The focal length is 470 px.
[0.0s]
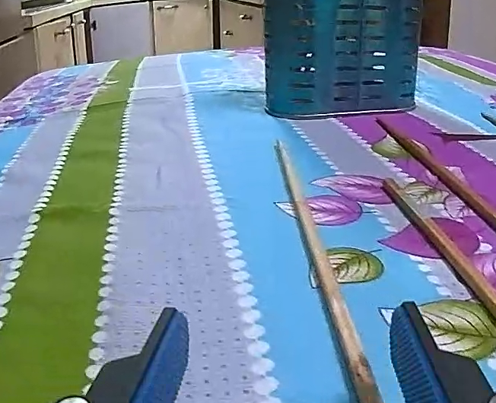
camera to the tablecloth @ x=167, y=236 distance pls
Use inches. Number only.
8.8
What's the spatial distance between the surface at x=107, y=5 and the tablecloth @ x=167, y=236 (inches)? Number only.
114.7
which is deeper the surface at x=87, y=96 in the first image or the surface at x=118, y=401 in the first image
surface at x=87, y=96 in the first image
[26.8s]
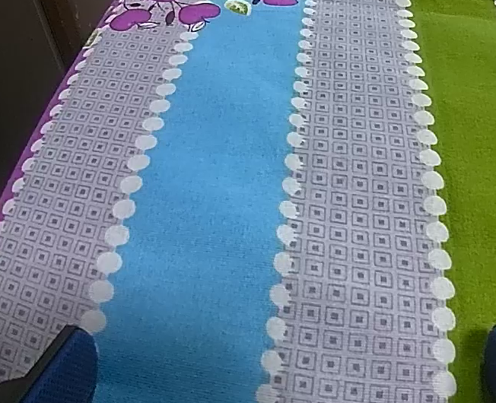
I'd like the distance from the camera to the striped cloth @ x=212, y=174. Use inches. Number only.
5.6
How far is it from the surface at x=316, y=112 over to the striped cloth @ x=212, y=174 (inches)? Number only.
1.7
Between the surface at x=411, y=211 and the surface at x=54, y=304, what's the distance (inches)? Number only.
4.1
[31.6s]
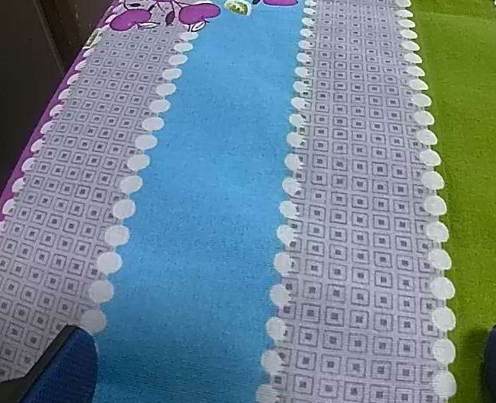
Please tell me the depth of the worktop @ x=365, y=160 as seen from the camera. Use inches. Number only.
5.6
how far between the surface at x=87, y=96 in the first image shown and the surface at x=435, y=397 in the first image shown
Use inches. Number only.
19.5
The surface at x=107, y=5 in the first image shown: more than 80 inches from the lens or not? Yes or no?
yes
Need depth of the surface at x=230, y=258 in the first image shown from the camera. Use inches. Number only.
8.0
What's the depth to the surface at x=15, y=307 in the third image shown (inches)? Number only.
4.8
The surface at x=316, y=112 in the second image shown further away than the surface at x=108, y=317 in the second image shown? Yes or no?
yes
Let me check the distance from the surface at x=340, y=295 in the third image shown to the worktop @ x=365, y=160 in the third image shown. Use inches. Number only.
1.8
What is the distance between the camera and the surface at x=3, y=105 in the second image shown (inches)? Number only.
25.0
